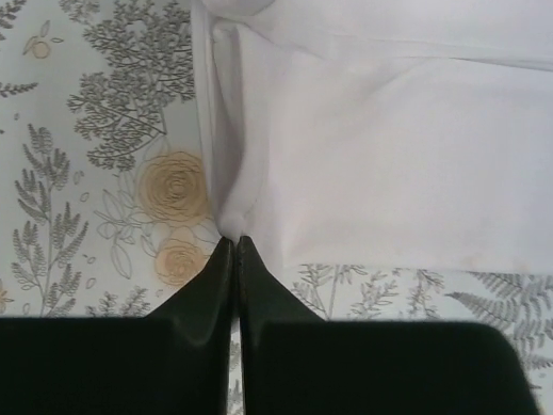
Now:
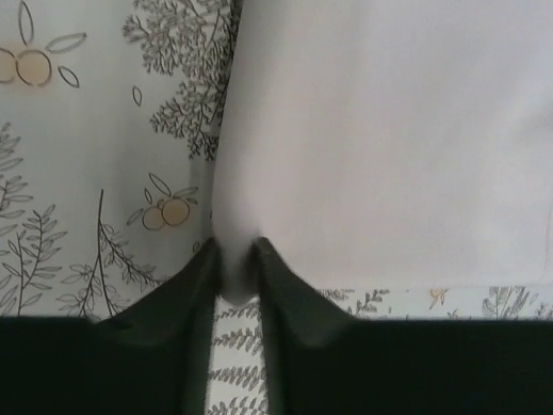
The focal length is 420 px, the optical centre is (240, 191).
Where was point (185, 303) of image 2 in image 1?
on the gripper
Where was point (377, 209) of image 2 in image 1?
out of view
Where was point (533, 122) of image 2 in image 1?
out of view
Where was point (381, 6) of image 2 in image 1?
out of view
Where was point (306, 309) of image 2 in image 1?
on the gripper
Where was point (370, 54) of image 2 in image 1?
out of view
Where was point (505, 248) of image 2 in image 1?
out of view
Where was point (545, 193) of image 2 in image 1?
out of view
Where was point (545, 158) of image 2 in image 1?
out of view
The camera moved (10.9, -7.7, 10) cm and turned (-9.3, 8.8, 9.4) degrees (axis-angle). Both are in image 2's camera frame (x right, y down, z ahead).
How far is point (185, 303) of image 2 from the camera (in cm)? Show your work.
Match in image 1: it moves with the camera, so can't triangulate
Depth by eye: about 8.7 cm
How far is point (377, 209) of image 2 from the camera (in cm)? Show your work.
Match in image 1: out of view, so can't triangulate
Depth by eye: about 16.2 cm
